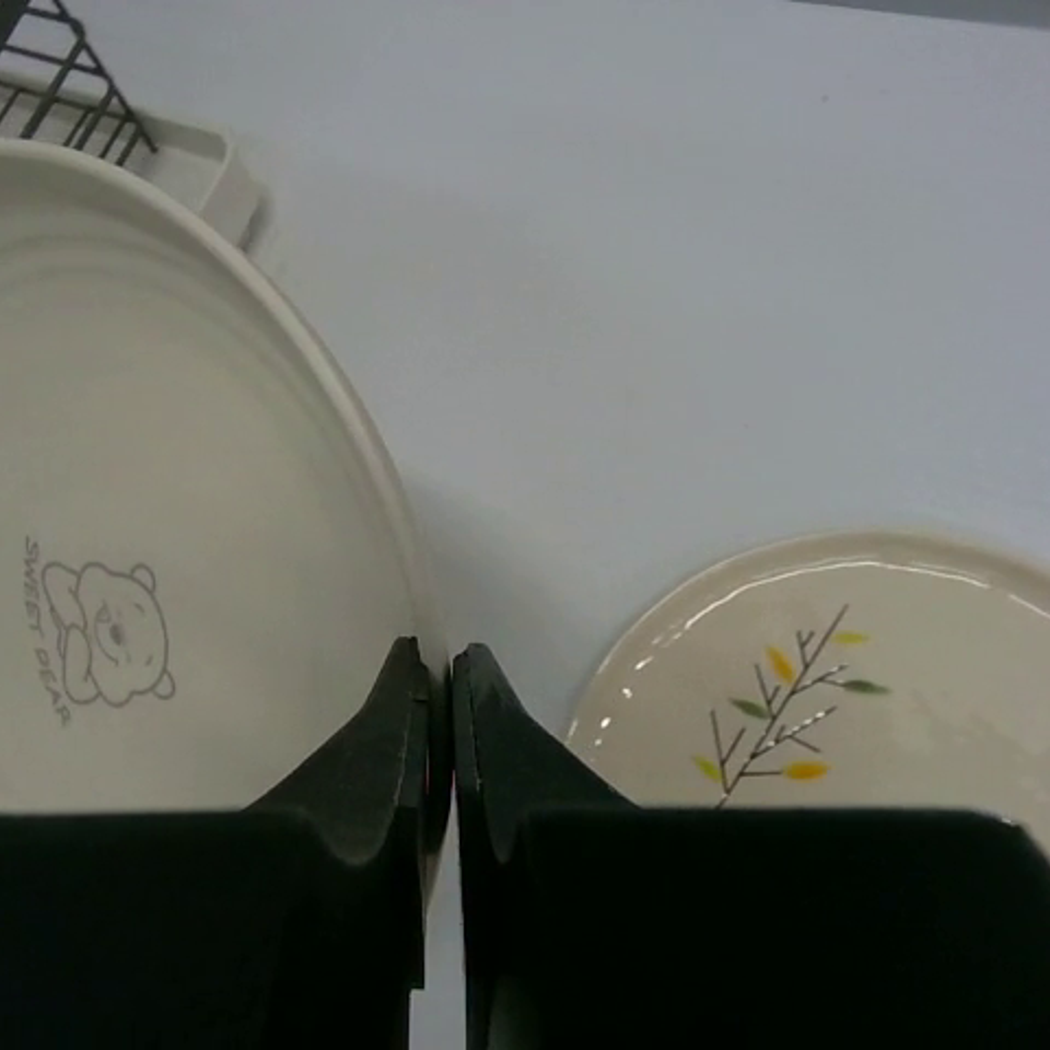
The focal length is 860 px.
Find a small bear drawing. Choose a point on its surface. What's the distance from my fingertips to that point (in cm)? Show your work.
Where the fingertips would meet: pixel (441, 661), depth ≈ 14.9 cm
Small bear drawing: pixel (114, 639), depth ≈ 19.0 cm
Forward = object depth - fingertip depth = 19.0 - 14.9 = 4.1 cm
Right of the fingertips ≈ -7.3 cm
Down from the fingertips ≈ 0.1 cm
Distance = √(forward² + right² + down²) = √(4.1² + (-7.3)² + 0.1²) = 8.4 cm
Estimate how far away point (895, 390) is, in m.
0.321
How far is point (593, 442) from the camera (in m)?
0.355
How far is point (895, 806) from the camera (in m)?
0.280
